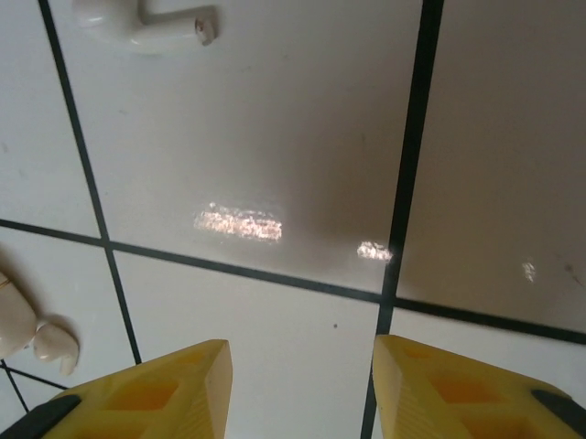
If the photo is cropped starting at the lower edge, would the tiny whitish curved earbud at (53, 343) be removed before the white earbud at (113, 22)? yes
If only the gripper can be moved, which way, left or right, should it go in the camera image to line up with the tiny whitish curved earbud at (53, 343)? left
